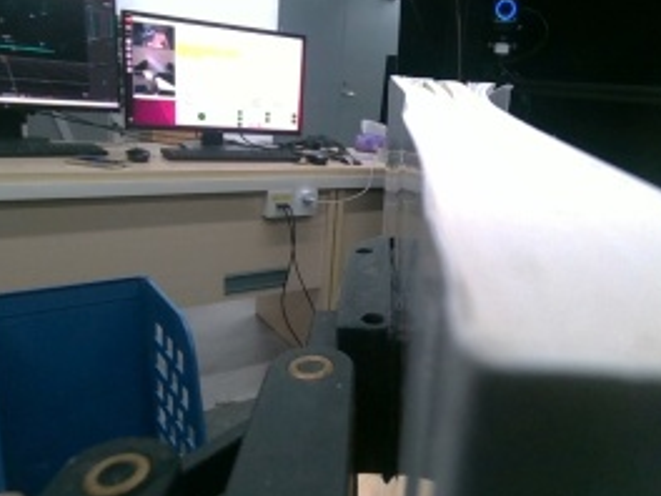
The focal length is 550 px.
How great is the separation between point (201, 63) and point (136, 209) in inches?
24.36

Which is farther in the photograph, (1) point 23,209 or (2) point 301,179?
(2) point 301,179

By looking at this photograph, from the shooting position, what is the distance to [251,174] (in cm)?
167.4

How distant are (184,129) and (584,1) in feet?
4.253

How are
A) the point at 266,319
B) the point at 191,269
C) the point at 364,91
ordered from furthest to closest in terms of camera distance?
the point at 364,91
the point at 266,319
the point at 191,269

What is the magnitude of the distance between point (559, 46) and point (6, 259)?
1543mm

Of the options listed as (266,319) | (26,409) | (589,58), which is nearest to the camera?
(26,409)

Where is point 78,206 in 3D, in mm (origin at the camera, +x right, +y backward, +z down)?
(-634, -1447, -105)

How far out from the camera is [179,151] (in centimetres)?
180.2

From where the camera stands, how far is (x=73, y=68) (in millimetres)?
1711

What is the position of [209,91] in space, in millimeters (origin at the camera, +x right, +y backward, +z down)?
(-407, -1896, -532)

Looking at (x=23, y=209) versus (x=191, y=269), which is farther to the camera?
(x=191, y=269)

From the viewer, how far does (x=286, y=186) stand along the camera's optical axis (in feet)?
5.618

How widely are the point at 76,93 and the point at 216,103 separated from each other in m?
0.425

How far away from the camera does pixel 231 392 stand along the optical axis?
6.030 ft

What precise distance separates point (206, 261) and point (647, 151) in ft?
4.040

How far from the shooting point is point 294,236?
5.851 ft

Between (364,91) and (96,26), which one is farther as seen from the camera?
(364,91)

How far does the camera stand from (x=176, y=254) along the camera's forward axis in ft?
5.285

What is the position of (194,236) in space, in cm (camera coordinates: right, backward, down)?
(-39.0, -162.2, -3.3)

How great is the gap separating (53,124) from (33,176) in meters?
0.674

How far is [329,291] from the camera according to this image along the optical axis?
192.0cm

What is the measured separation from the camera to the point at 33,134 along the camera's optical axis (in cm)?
193.2
